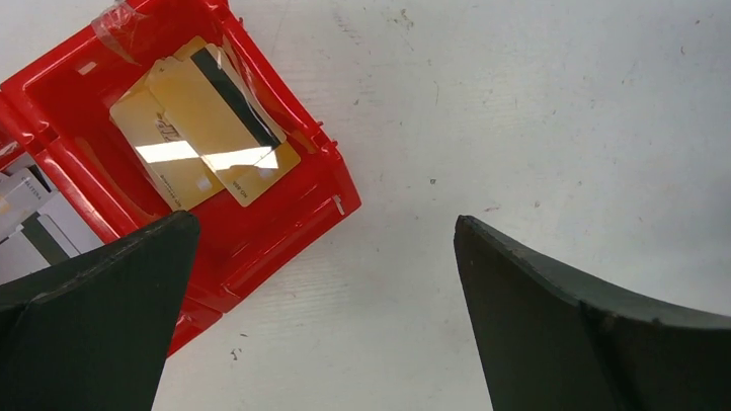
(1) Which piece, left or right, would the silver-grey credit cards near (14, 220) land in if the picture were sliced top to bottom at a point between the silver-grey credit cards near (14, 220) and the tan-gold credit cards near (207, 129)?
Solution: left
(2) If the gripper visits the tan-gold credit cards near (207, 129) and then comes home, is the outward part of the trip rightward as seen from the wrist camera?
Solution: no
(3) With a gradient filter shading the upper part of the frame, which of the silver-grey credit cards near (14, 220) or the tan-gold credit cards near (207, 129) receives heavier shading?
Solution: the tan-gold credit cards
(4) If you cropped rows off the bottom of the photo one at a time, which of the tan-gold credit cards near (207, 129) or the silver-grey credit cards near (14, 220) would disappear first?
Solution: the silver-grey credit cards
